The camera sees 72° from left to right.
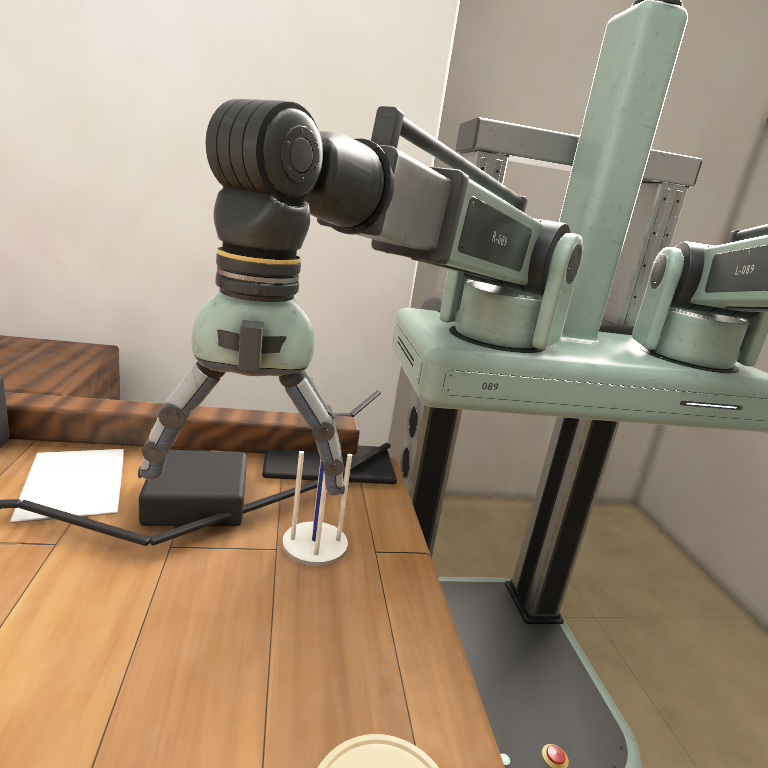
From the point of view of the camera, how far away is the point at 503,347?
770 mm

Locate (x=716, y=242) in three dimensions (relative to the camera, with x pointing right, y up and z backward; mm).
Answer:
(1293, 550, -2063)

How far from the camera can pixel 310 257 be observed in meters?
1.42

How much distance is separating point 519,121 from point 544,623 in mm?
1560

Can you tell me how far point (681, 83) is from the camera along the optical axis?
183.5 cm

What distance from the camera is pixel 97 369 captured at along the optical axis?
1.19 meters

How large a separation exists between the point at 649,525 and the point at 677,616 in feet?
1.90

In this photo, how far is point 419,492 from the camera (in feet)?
3.62

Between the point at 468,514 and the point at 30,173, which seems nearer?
the point at 30,173

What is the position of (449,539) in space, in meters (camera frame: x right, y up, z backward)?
(0.245, -0.582, -1.984)

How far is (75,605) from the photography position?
0.56 metres

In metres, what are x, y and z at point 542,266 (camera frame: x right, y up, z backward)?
(0.213, 0.158, -0.711)

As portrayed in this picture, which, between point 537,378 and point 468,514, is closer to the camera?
point 537,378

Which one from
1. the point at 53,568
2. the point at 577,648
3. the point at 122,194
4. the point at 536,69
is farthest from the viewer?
the point at 536,69

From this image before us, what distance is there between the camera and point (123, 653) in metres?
0.51

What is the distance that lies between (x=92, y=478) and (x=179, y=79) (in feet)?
3.17

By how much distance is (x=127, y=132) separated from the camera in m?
1.26

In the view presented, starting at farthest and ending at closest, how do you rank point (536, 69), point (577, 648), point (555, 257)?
point (536, 69) > point (577, 648) > point (555, 257)

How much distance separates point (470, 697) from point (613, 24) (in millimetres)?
942

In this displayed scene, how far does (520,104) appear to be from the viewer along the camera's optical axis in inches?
70.18

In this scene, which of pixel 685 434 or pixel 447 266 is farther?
pixel 685 434

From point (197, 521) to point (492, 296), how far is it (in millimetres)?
497

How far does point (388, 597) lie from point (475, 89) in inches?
66.20
